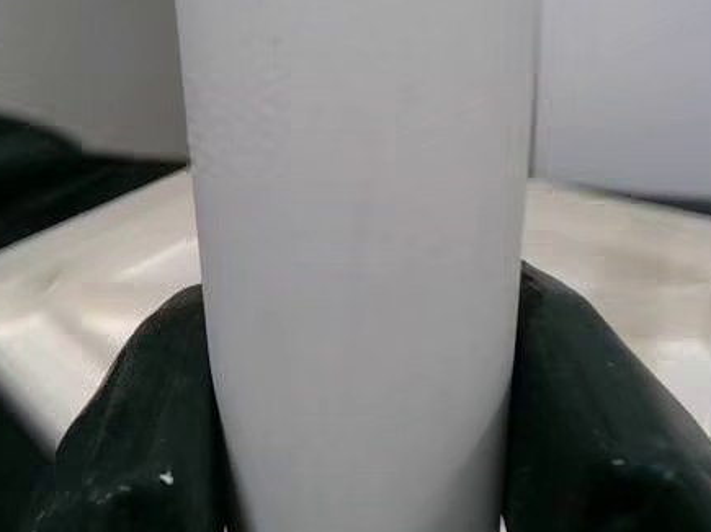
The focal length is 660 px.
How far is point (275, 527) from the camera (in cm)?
7.0
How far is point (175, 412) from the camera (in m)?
0.064
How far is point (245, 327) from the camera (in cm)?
6.4
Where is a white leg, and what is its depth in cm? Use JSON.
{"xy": [352, 224], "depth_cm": 5.9}
